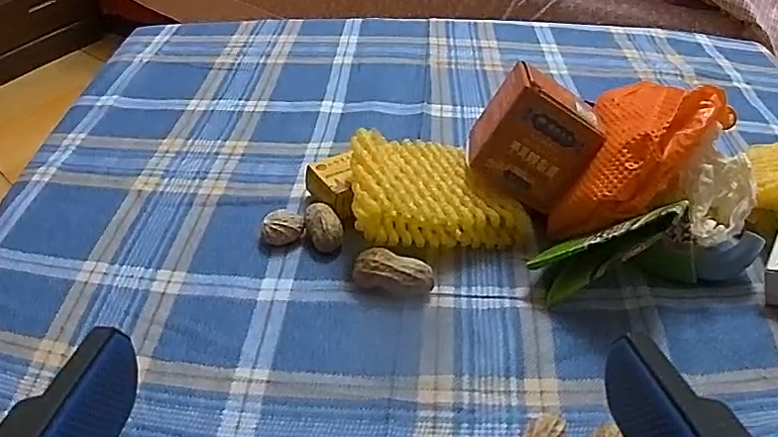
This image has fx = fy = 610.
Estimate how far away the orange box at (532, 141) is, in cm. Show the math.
Real size ≈ 5.3 cm
Opposite edges: (499, 187), (568, 91)
Apparent size = √((568 − 499)² + (187 − 91)²) = 118 px
Distance from the camera = focal length × real size / apparent size = 610 × 5.3 / 118 = 27.4 cm
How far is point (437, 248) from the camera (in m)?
0.27
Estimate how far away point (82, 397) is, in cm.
8.5
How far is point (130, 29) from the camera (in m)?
1.79
